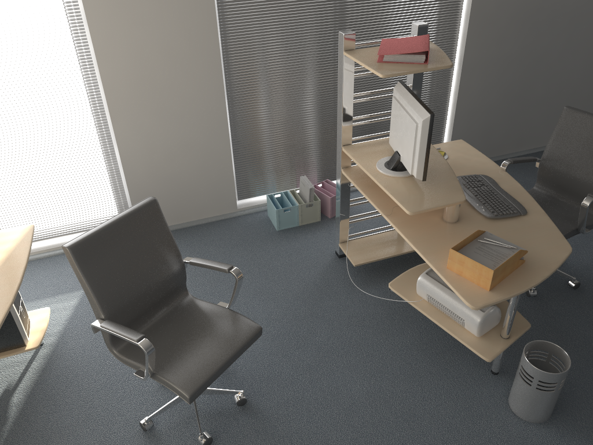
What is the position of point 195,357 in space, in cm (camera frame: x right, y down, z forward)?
(-44, 59, 226)

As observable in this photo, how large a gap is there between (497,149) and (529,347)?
2.78 meters

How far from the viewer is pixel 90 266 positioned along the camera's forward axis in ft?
7.21

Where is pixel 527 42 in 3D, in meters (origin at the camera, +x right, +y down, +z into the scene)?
(1.96, -1.52, 4.35)

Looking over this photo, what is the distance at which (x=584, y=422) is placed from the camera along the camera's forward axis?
255 centimetres

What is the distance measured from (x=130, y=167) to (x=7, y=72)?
0.95 meters

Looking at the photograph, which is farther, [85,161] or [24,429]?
[85,161]

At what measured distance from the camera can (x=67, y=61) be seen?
10.7ft

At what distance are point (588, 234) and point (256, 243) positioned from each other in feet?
8.20

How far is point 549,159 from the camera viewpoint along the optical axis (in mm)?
3318

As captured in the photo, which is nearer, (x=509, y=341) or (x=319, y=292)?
(x=509, y=341)

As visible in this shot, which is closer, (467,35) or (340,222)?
(340,222)

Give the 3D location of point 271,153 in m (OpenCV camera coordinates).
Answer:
(-0.20, -0.55, 4.13)

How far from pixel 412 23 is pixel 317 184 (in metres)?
1.58

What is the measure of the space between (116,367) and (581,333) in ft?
8.93

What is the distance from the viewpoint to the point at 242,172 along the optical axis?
413 centimetres

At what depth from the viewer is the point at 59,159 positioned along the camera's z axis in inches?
141

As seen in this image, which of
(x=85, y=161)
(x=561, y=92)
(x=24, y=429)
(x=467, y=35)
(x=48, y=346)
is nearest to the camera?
(x=24, y=429)

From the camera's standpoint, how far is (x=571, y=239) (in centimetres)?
382

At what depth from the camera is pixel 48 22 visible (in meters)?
3.12

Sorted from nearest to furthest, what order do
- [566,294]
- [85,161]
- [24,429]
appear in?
1. [24,429]
2. [566,294]
3. [85,161]

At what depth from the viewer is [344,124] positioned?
3139 millimetres

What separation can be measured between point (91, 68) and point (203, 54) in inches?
28.8
